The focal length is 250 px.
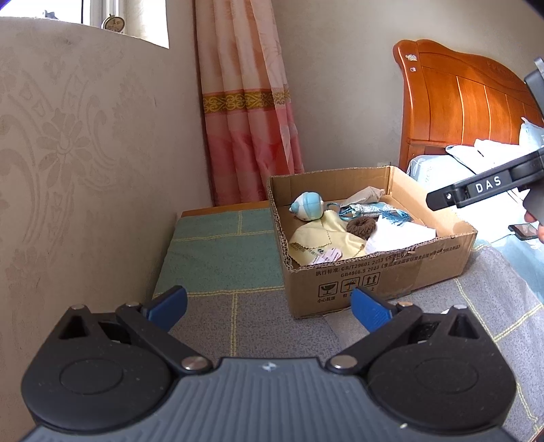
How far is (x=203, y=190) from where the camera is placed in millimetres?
760

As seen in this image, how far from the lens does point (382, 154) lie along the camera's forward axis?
4.153 ft

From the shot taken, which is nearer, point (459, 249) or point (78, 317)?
point (78, 317)

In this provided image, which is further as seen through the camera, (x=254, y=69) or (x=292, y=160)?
(x=292, y=160)

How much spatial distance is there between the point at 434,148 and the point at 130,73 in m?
1.307

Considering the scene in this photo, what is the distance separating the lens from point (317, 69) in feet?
3.375

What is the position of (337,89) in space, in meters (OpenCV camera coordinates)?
(0.334, -0.683, 1.085)

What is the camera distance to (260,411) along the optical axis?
0.143 ft

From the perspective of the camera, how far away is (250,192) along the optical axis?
0.870 metres

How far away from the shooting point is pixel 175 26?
44.7 cm

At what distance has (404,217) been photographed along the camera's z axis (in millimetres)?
372

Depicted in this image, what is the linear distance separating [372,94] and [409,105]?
0.680 ft

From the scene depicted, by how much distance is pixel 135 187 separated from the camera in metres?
0.325

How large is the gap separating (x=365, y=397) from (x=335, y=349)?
21.2 centimetres

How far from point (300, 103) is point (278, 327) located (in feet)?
3.669

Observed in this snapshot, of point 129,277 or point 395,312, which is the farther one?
point 129,277

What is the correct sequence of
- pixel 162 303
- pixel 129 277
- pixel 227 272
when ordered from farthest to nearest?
pixel 227 272, pixel 129 277, pixel 162 303

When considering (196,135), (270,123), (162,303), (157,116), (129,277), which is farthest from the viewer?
(270,123)

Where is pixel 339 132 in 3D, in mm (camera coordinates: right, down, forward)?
(356, -493, 1196)

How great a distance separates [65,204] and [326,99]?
120.8 cm

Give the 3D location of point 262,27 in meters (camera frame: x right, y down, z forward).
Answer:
(-0.024, -0.661, 0.637)

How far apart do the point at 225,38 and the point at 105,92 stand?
23.50 inches

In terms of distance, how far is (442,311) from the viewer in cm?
24.7
